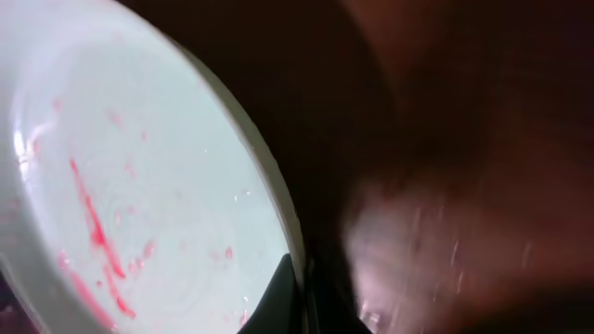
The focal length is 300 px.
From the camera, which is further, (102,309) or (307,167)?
(102,309)

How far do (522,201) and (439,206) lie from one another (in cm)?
2.6

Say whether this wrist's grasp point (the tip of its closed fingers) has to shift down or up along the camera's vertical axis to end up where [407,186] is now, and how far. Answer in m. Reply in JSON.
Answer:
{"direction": "up", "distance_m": 0.027}

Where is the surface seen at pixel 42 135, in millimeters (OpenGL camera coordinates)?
(-134, 16, -158)

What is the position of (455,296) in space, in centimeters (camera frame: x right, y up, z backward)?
(6.2, -5.0, -11.5)

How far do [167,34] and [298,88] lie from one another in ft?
0.205

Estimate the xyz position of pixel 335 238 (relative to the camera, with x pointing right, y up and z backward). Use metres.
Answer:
(0.017, -0.030, -0.125)

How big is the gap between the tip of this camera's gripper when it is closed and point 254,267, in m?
0.036

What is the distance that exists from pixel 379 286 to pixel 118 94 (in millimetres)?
139

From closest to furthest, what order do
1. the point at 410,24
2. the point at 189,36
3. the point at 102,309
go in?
1. the point at 410,24
2. the point at 189,36
3. the point at 102,309

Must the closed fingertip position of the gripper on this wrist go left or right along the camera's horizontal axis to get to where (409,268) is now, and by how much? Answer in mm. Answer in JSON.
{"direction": "right", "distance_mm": 46}

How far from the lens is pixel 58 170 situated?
0.526 feet

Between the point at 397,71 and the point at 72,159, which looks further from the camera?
the point at 72,159

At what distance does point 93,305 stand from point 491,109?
223 mm

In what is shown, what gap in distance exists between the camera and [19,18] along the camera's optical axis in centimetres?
13.6

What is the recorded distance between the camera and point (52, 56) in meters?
0.140

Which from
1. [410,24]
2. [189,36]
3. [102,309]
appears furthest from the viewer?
[102,309]

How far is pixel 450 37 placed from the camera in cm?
9.5

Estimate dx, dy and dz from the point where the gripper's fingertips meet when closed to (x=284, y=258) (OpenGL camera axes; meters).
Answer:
(-0.003, 0.008, 0.008)

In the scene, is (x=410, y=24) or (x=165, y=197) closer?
(x=410, y=24)

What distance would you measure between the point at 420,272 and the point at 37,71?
0.650 ft

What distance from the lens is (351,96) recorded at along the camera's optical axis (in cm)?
11.0

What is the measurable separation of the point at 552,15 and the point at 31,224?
10.12 inches

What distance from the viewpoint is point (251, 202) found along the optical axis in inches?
4.69

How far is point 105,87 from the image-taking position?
0.435 feet

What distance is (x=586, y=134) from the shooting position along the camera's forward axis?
0.090 m

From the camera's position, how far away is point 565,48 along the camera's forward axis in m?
0.087
